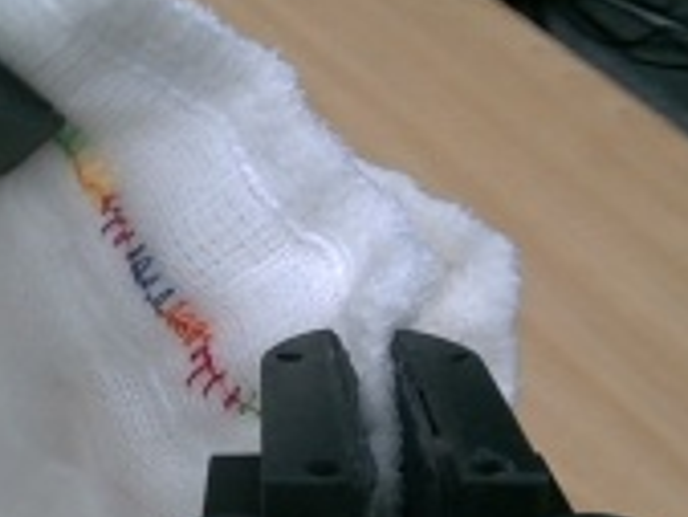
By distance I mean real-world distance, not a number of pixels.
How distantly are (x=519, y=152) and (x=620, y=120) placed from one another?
0.198 feet

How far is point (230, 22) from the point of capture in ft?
1.172

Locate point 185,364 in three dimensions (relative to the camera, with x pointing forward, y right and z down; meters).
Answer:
(0.103, -0.019, 0.013)

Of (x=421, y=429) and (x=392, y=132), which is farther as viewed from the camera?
(x=392, y=132)

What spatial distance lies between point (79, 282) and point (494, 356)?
54mm

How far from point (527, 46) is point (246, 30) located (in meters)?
0.126

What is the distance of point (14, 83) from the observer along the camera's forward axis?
0.107 metres

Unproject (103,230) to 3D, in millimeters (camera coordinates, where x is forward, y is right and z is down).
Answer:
(111, -30, -4)

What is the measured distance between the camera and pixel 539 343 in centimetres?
28.0

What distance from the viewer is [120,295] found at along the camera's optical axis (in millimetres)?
110

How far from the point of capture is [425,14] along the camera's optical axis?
39.7 cm

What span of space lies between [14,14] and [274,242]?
0.134ft

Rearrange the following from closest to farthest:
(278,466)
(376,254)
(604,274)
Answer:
(278,466) < (376,254) < (604,274)

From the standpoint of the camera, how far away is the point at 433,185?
32.0 centimetres

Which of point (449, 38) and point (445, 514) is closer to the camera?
point (445, 514)

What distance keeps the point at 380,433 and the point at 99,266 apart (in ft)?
0.142

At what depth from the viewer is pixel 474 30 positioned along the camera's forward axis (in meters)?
0.398

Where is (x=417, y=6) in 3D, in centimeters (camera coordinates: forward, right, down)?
(40.0, 3.1, -10.9)

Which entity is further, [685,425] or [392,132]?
[392,132]

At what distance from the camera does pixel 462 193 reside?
12.62 inches

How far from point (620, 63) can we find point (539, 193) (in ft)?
5.075

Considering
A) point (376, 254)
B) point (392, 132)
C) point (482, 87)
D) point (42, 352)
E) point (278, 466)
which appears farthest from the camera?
point (482, 87)

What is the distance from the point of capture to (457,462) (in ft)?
0.238
